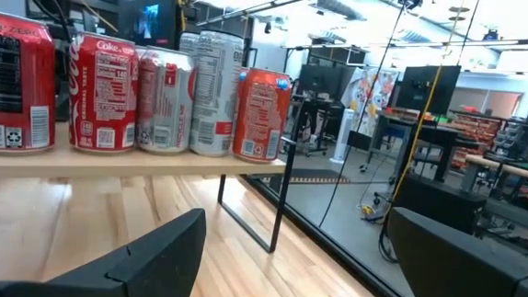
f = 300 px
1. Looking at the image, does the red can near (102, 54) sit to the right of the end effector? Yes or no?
No.
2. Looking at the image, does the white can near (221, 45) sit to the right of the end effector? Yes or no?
No.
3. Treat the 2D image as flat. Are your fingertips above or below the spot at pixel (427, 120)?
Below.
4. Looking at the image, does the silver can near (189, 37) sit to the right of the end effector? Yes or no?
No.
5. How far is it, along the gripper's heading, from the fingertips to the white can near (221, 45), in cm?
28.7
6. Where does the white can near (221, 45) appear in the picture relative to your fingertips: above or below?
Above.
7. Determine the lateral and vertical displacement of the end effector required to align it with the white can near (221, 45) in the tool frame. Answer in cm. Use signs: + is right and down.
(-7.3, -6.7)
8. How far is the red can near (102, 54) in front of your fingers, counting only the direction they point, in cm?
22.1
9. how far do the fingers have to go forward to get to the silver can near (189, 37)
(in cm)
32.9
